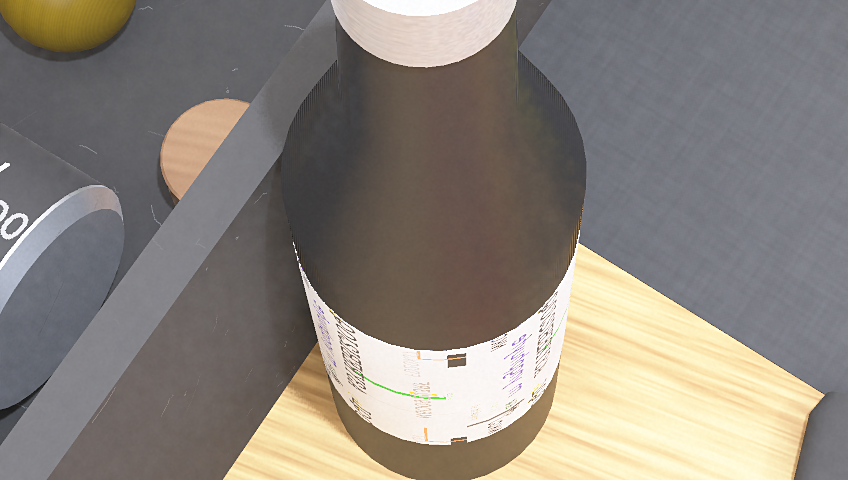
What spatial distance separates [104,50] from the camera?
1.722 ft

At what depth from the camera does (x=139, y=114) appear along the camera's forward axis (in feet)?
1.70

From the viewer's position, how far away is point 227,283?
0.40 meters

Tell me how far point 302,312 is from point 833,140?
0.16 m

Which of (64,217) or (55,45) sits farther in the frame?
(55,45)

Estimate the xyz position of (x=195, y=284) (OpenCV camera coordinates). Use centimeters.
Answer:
(-4.7, 0.9, 38.0)

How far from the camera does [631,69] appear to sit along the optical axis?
522mm

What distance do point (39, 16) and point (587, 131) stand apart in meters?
0.15

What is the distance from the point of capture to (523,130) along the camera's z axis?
1.081 ft

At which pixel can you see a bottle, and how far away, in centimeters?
[436, 232], 33.5 centimeters

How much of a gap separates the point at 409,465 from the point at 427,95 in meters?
0.19

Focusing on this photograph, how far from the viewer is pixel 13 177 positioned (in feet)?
1.46

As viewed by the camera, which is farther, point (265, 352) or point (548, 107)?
point (265, 352)

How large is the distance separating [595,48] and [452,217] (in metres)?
0.20

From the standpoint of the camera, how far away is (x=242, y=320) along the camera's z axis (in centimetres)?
42.3

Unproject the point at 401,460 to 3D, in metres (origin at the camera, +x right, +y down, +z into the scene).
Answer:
(-0.006, 0.055, 0.467)

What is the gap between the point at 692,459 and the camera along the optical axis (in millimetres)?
482

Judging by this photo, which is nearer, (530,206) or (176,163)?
(530,206)
